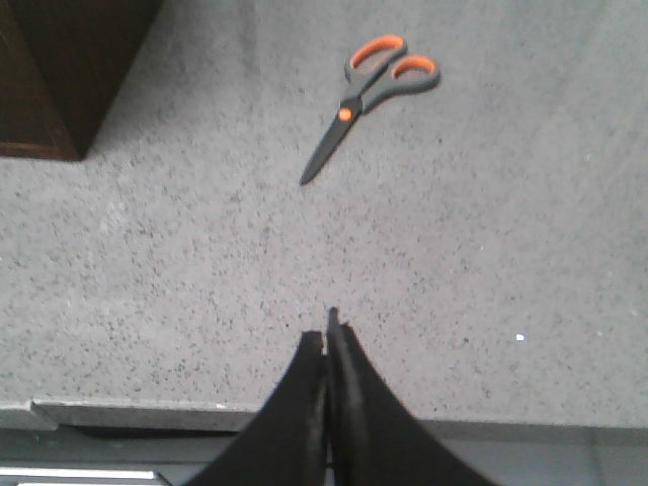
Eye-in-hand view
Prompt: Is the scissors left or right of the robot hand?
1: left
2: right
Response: 2

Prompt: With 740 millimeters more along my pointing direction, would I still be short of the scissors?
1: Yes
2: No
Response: 2

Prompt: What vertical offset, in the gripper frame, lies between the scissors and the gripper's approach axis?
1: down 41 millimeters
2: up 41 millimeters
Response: 2

